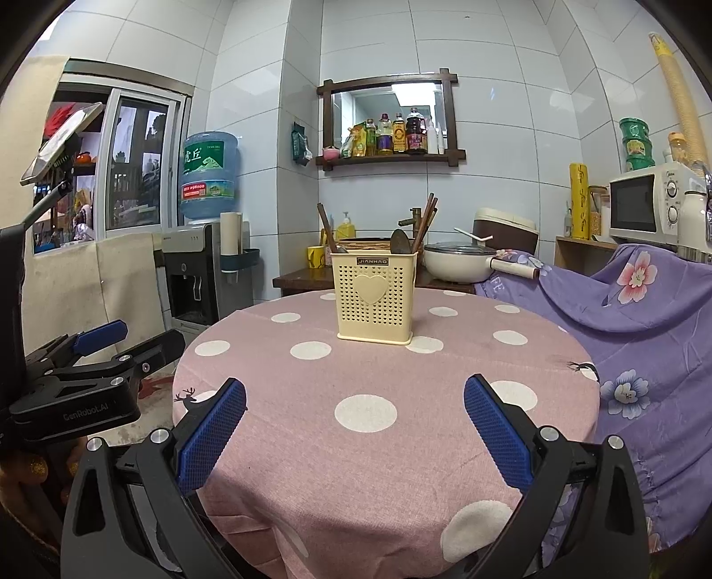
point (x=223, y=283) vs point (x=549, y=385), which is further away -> Point (x=223, y=283).
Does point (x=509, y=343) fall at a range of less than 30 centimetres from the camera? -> No.
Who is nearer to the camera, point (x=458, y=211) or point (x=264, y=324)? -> Point (x=264, y=324).
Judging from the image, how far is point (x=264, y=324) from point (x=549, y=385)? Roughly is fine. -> 55 centimetres.
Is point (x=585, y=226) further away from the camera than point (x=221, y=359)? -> Yes.
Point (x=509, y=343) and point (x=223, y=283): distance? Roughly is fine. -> 101 centimetres.
